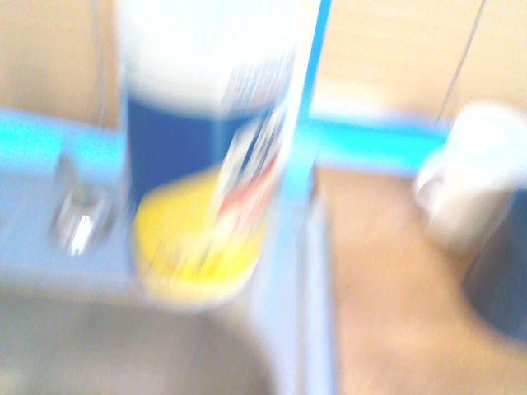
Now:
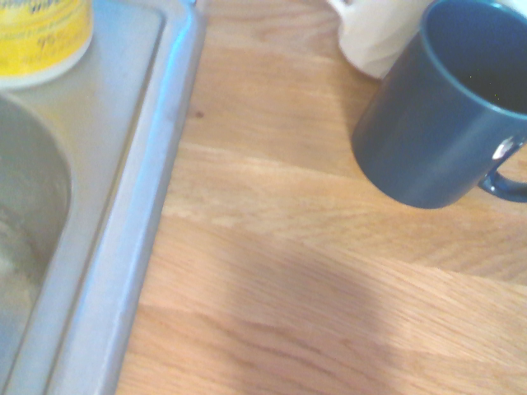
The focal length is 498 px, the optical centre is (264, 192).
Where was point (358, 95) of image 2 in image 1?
[452, 265]
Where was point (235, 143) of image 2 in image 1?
[375, 316]
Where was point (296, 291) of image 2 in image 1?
out of view
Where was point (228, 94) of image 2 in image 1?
[357, 277]
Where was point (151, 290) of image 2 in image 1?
out of view
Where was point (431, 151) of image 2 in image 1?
out of view
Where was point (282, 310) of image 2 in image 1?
out of view
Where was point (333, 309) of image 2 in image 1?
out of view
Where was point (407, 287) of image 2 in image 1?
out of view
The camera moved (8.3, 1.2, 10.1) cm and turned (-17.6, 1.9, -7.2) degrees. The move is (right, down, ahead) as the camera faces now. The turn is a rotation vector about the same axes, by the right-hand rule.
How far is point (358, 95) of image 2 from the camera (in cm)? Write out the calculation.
Same point in image 1: (452, 265)
Lens distortion: small
With the camera's turn undone = (452, 265) rotated by (17.6, -1.9, 7.2) degrees = (432, 133)
Disparity in x = 432 - 358 = 74 px
Pixels from centre = 432 - 264 = 168 px
Depth = (focal length · move right - pixels from centre · move ahead) / disparity = (498 · 8.3 - 168 · 10.1) / 74 = (4133.4 - 1696.8) / 74 = 2436.6 / 74 = 32.9 cm
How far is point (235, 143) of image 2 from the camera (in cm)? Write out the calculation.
Same point in image 1: (375, 316)
Lens distortion: small
With the camera's turn undone = (375, 316) rotated by (17.6, -1.9, 7.2) degrees = (348, 172)
Disparity in x = 348 - 235 = 113 px
Pixels from centre = 348 - 264 = 84 px
Depth = (focal length · move right - pixels from centre · move ahead) / disparity = (498 · 8.3 - 84 · 10.1) / 113 = (4133.4 - 848.4) / 113 = 3285 / 113 = 29.1 cm
